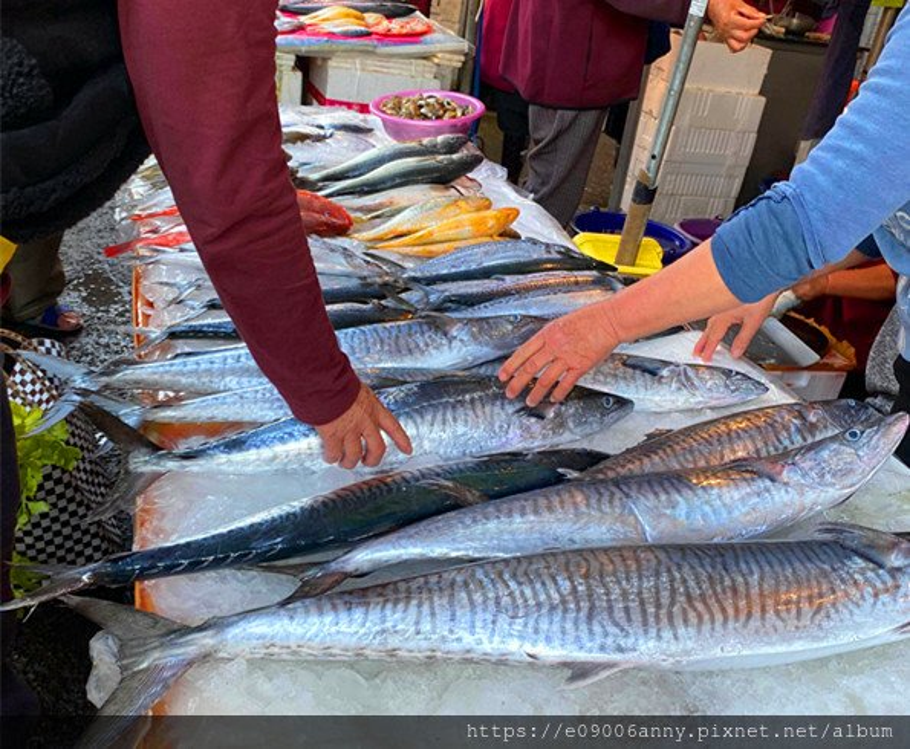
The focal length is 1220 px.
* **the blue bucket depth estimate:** 447 centimetres
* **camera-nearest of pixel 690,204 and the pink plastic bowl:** the pink plastic bowl
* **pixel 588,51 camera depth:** 443 centimetres
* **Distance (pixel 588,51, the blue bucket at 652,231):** 69 centimetres
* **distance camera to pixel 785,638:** 247 centimetres
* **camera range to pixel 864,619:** 249 centimetres
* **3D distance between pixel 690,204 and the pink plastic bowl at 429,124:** 198 centimetres
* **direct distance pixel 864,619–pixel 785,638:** 17 centimetres
